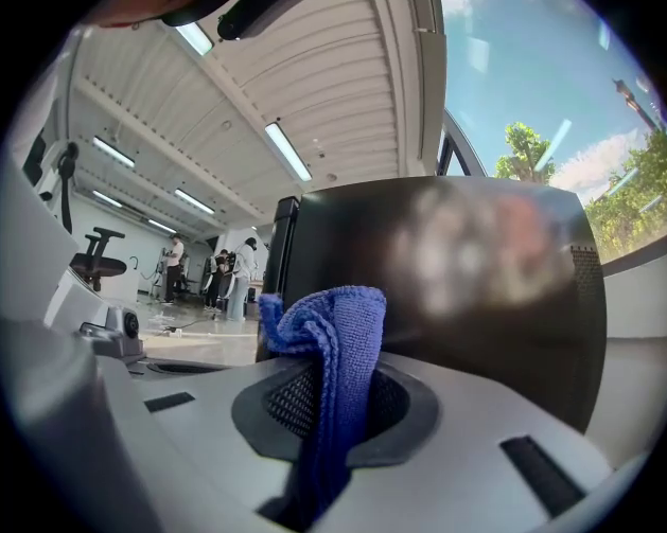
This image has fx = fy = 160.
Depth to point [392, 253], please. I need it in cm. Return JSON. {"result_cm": 11.5}
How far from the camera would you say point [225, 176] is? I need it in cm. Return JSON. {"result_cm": 297.5}
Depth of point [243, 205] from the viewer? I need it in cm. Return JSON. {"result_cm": 389.9}
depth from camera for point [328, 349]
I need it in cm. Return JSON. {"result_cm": 7.0}
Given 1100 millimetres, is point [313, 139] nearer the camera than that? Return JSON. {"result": false}
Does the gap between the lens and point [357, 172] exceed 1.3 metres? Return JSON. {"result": true}
